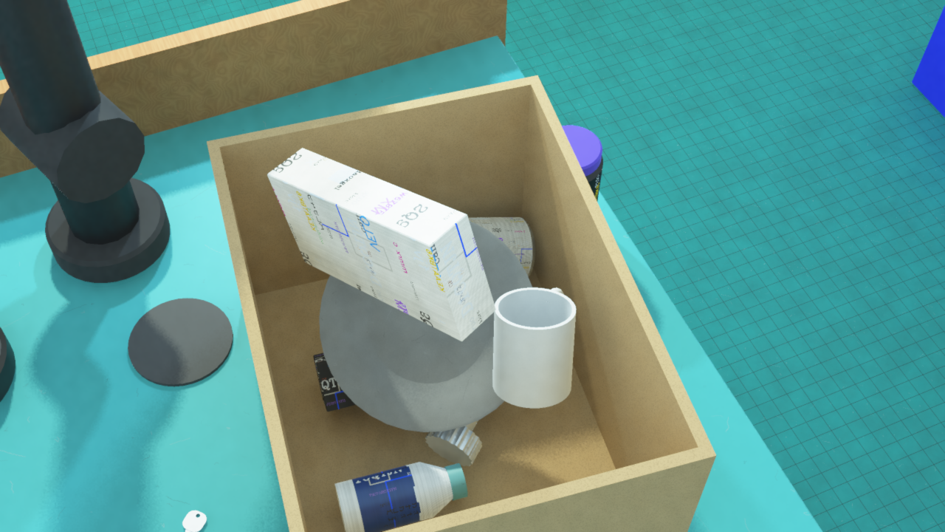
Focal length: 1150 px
**how far away is the key at (194, 522) from the camera in this shot
Measure in centimetres. A rough figure will do. Answer in a sentence.**
It's roughly 101 cm from the lens.

**I need the actual distance from the box at (385, 241) to the bottle at (399, 496), not the on-screen one. Measure in centimetres. A rough figure will do. Answer in a sentence.**
That's roughly 24 cm.

**Which one's further back, the box at (385, 241) or the coaster at (180, 342)? Answer in a sentence.**
The coaster is farther.

**How much farther off is the spot at (776, 29) than the spot at (560, 389)? Measure in centimetres. A rough figure will do. Tell me briefly.**
Roughly 157 cm farther from the camera.

**Give me the depth of the bottle at (399, 496). Measure in centimetres. A rough figure will do. Tell me briefly.**
Roughly 98 cm.

**Estimate depth: the spot at (142, 194). Measure in centimetres. A rough figure will do. Answer in a sentence.**
I'd estimate 120 cm.

